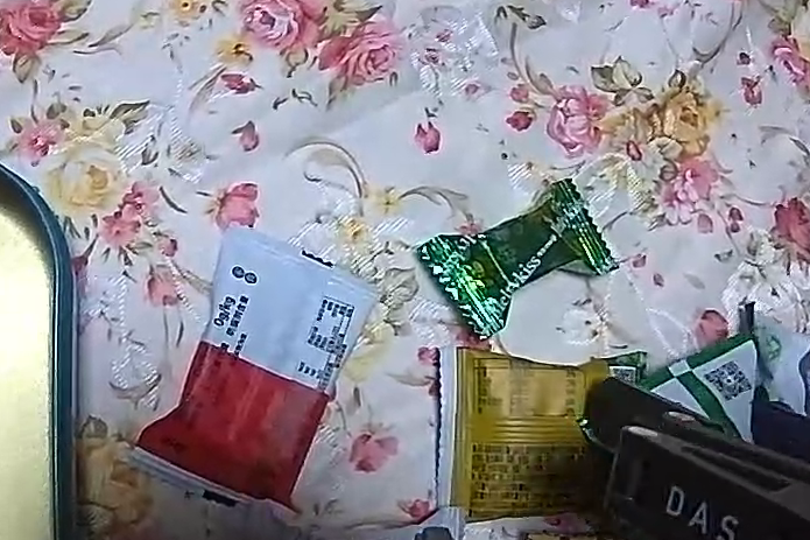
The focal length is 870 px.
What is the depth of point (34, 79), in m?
0.244
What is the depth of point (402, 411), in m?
0.257
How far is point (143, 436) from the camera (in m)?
0.236
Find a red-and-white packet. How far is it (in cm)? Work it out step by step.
Position in the image: (290, 315)
Edges: (205, 492), (305, 254)
Size in pixels = sqrt((305 - 205)**2 + (492 - 254)**2) = 258 px
Real size ~ 7.4 cm
Depth = focal length * real size / size in pixels = 870 * 7.4 / 258 = 25.0 cm
